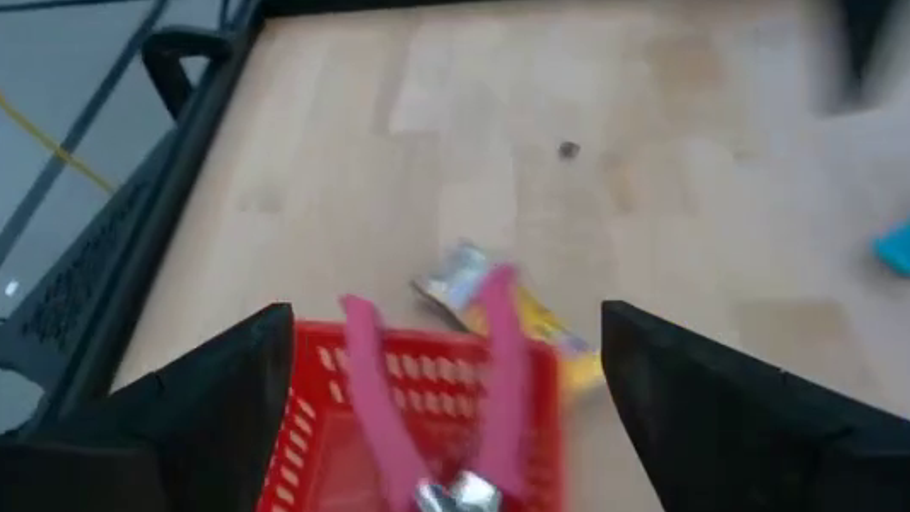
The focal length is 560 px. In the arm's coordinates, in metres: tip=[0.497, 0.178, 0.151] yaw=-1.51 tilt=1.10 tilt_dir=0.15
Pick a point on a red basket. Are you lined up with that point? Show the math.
Red basket: at (321, 488)
Going straight down, the gripper lands at: (468, 458)
Offset right in the picture ≈ -0.063 m
Offset up in the picture ≈ 0.013 m (measured in the arm's xy plane; from this camera angle, the point appears below the landing spot)
Picture right, in the arm's axes = (cos(yaw), sin(yaw)) = (cos(-1.51), sin(-1.51)) = (0.061, -0.998)
Picture up, in the arm's axes = (-sin(yaw), cos(yaw)) = (0.998, 0.061)
Move = offset right × picture right + offset up × picture up = -0.063 × (0.061, -0.998) + 0.013 × (0.998, 0.061) = (0.009, 0.064) m
New position = tip + move = (0.497, 0.178) + (0.009, 0.064) = (0.506, 0.242) m
Distance to move = √(0.009² + 0.064²) = 0.065 m
Lined up (within 0.02 m)? 0.065 ≥ 0.02, so no
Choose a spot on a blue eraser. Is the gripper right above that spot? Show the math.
Blue eraser: at (905, 246)
Going straight down, the gripper lands at: (468, 458)
Offset right in the picture ≈ 0.206 m
Offset up in the picture ≈ 0.104 m
Picture right, in the arm's axes = (cos(yaw), sin(yaw)) = (cos(-1.51), sin(-1.51)) = (0.061, -0.998)
Picture up, in the arm's axes = (-sin(yaw), cos(yaw)) = (0.998, 0.061)
Move = offset right × picture right + offset up × picture up = 0.206 × (0.061, -0.998) + 0.104 × (0.998, 0.061) = (0.116, -0.199) m
New position = tip + move = (0.497, 0.178) + (0.116, -0.199) = (0.613, -0.021) m
Distance to move = √(0.116² + (-0.199)²) = 0.230 m
Lined up (within 0.02 m)? 0.230 ≥ 0.02, so no
